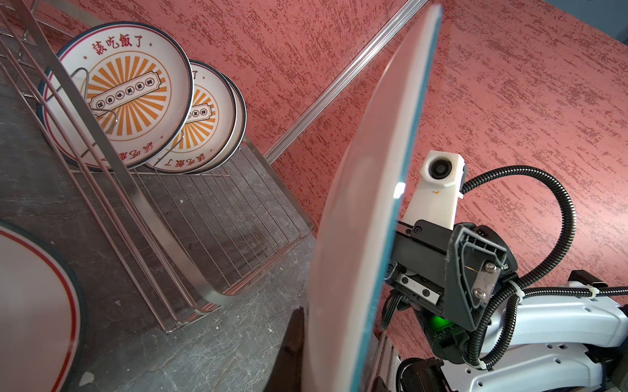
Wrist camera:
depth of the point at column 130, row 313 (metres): 0.222
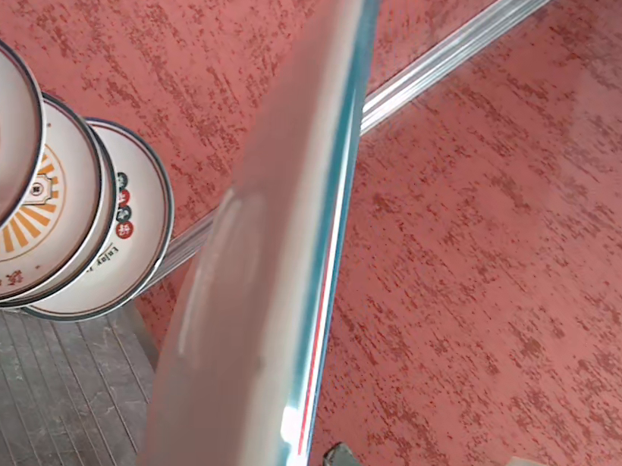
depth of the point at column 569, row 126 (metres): 0.916
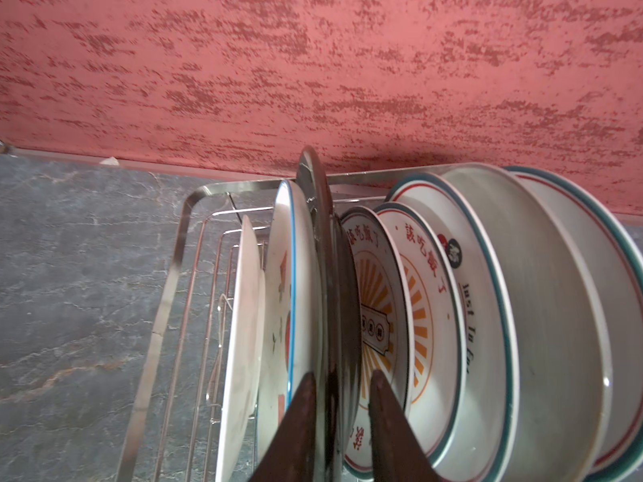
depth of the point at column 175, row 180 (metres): 0.433
